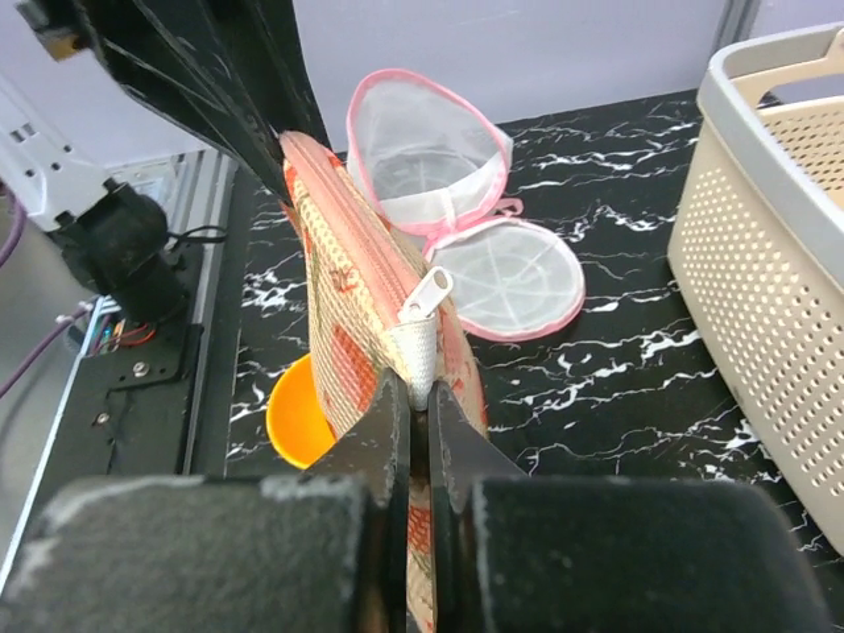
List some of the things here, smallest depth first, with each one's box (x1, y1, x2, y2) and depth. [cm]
- beige plastic laundry basket: [669, 24, 844, 553], 34.9 cm
- yellow bowl: [266, 353, 335, 469], 40.8 cm
- white mesh laundry bag: [347, 69, 584, 342], 62.8 cm

